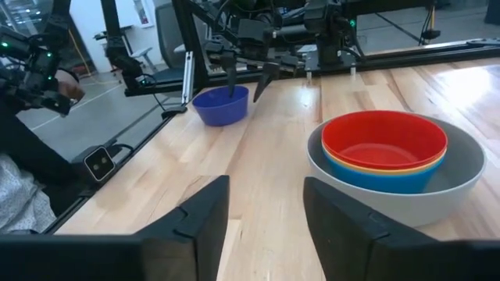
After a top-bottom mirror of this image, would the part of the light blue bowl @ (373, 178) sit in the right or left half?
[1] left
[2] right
2

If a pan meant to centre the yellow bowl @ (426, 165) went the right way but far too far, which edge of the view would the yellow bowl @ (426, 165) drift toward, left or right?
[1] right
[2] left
2

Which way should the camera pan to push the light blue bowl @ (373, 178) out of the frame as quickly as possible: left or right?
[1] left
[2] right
1

